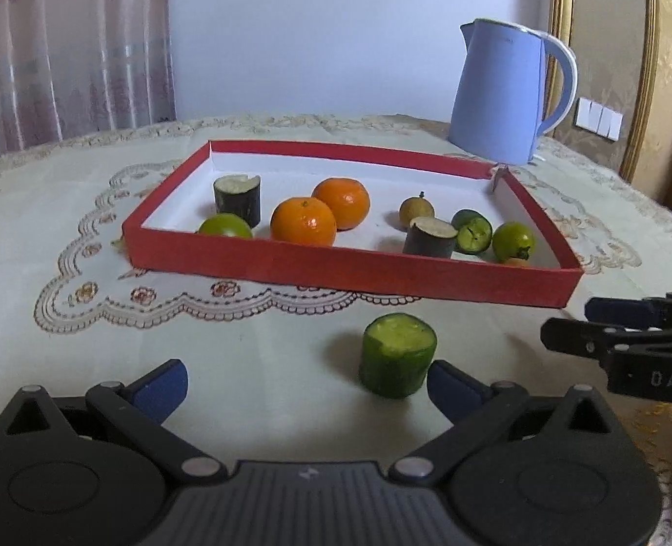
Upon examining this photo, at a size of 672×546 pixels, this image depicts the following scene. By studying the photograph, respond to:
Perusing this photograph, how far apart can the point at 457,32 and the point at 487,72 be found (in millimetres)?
611

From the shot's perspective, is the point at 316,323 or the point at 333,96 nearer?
the point at 316,323

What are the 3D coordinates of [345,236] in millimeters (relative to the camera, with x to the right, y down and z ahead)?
(7, -27, 274)

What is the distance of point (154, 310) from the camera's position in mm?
192

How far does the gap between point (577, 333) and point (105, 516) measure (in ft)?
0.612

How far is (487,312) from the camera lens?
0.221 meters

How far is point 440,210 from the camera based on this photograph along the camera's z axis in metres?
0.328

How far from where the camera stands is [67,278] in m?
0.205

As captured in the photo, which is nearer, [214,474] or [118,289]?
[214,474]

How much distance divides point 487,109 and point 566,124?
0.602 m

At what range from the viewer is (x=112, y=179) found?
34.1 centimetres

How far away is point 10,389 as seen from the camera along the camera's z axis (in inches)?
5.00

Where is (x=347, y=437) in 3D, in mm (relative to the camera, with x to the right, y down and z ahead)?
(6, 70, 144)

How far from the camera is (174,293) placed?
0.207 metres

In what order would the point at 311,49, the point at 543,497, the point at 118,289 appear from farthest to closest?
the point at 311,49, the point at 118,289, the point at 543,497

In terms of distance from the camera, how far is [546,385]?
0.569 feet

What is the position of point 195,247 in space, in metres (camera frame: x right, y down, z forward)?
(-0.083, -0.016, 0.206)

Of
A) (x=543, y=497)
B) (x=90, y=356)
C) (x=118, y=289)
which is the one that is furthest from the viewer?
(x=118, y=289)

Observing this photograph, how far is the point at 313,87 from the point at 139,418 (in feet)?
3.816

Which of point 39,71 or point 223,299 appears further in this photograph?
point 39,71

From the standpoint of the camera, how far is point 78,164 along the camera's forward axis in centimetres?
38.2

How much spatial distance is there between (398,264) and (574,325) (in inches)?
4.08

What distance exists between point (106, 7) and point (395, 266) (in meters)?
1.173
